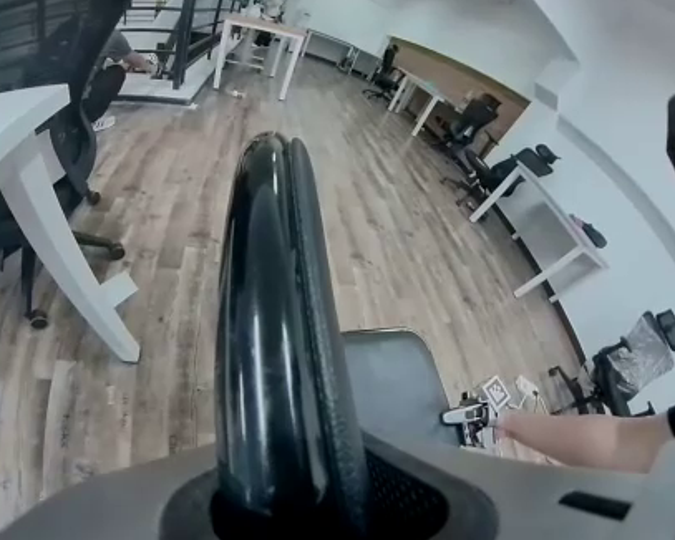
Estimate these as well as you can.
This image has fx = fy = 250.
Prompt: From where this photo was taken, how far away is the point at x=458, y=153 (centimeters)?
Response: Maybe 372.2 cm.

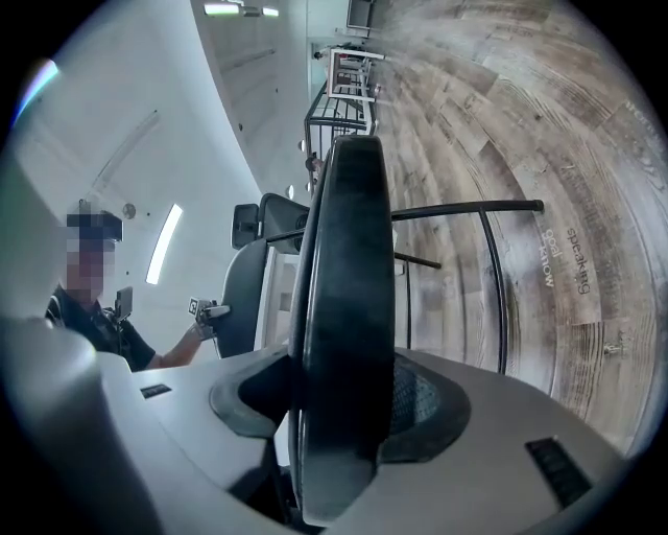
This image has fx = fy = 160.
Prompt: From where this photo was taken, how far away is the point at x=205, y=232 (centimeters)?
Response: Maybe 314.6 cm.

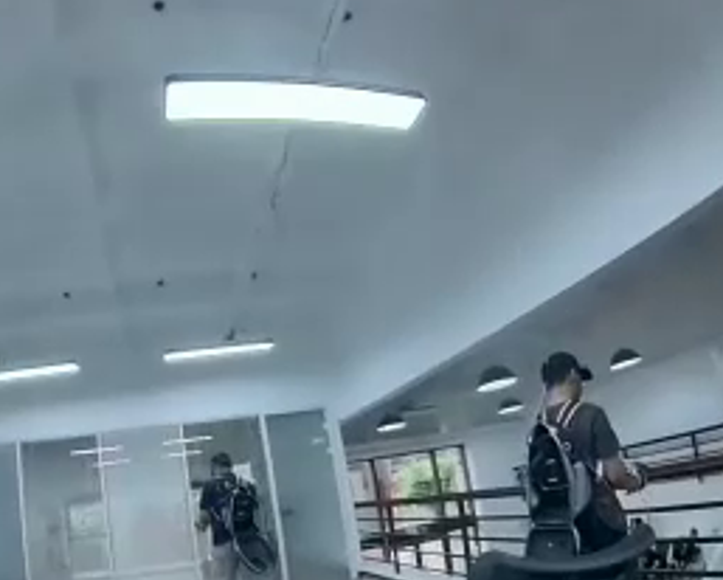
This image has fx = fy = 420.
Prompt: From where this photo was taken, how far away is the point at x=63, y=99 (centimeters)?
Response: Maybe 225.0 cm.

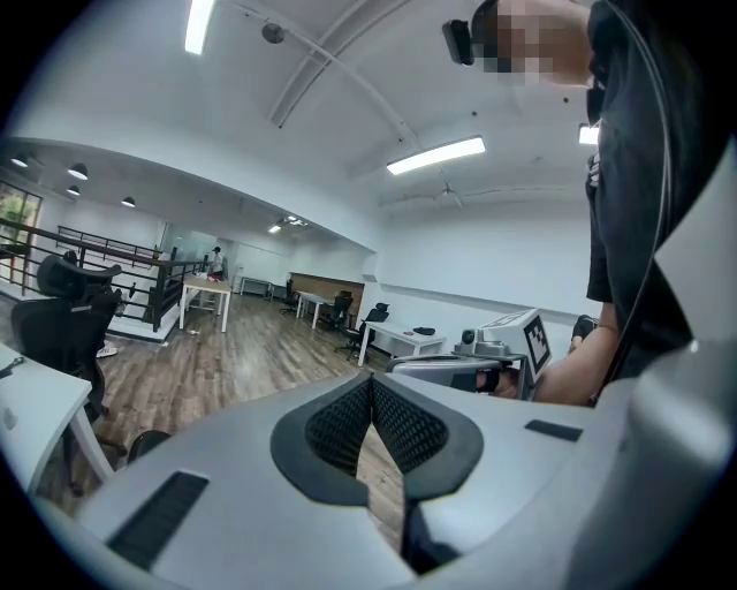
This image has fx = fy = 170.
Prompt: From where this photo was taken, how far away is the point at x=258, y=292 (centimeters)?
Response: Maybe 628.6 cm.

